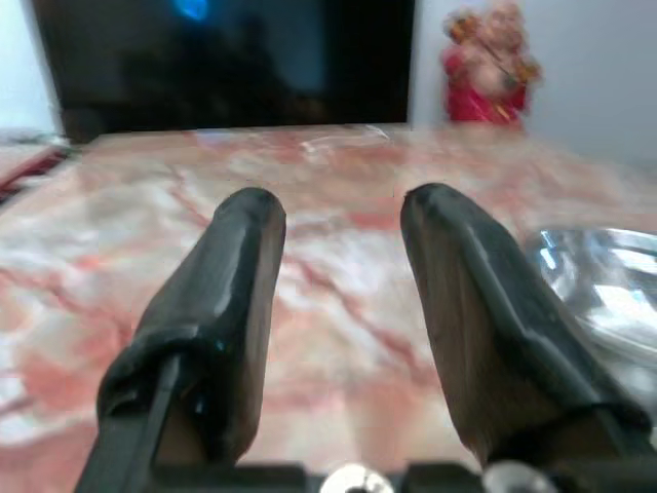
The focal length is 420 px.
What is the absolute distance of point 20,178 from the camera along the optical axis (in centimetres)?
69.0

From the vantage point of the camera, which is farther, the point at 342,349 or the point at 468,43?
the point at 468,43

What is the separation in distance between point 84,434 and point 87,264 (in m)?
0.187

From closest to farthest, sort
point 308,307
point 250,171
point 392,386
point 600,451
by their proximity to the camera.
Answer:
point 600,451, point 392,386, point 308,307, point 250,171

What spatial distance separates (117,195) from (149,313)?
1.613 ft

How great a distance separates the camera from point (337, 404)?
21.6 centimetres

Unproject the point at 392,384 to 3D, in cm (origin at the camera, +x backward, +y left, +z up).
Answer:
(-22.9, -3.7, -7.8)

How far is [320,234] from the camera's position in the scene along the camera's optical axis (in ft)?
1.315

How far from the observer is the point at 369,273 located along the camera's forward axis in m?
0.335

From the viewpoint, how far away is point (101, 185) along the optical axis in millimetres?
536

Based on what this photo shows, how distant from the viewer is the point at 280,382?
22.9cm

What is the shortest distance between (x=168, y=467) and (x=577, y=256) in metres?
0.297

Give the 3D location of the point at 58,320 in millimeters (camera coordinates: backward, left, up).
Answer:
(-279, 180, -52)

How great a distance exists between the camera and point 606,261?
277 millimetres

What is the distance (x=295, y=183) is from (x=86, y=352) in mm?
343

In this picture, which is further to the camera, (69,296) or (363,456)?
(69,296)

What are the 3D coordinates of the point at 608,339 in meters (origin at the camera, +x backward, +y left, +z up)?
(-0.251, -0.173, -0.058)

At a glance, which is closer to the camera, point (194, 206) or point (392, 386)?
point (392, 386)

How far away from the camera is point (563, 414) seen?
61mm

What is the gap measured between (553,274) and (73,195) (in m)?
0.521

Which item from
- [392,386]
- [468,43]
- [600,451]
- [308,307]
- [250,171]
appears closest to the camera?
[600,451]

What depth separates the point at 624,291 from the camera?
26.8cm

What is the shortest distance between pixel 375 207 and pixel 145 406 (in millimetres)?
417
